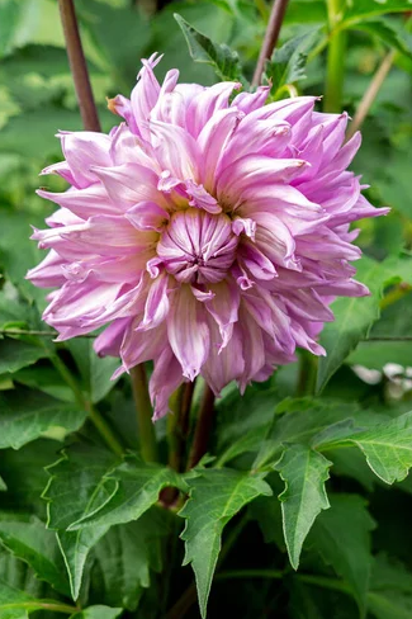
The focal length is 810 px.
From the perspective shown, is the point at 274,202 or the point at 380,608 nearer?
the point at 274,202

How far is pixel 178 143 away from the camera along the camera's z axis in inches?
16.1

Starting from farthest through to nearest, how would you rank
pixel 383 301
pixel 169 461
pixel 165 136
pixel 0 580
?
pixel 383 301
pixel 169 461
pixel 0 580
pixel 165 136

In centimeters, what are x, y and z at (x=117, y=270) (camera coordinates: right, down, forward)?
(-5, -2, 43)

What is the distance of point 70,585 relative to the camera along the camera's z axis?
1.47ft

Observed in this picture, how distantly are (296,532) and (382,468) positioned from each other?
2.2 inches

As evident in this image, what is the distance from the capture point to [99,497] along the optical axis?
18.3 inches

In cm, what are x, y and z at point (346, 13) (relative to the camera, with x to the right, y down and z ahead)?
(11, -23, 64)

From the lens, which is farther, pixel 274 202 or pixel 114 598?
pixel 114 598

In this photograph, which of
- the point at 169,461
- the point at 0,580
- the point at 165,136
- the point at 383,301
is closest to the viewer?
the point at 165,136

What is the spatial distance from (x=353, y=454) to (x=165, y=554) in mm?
150

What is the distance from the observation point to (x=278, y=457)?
1.67 ft

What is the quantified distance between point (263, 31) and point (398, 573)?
0.49 m

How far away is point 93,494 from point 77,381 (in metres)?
0.22

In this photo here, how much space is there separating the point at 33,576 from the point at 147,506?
0.13 m

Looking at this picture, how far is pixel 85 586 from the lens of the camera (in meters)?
0.50

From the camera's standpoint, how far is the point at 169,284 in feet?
1.42

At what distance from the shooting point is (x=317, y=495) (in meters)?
0.40

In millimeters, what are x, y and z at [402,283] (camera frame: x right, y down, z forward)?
(165, -22, 680)

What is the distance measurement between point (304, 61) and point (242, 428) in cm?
25

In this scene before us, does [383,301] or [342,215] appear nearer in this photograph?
[342,215]

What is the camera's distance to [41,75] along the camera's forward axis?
85 centimetres

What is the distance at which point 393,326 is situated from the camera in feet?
2.46
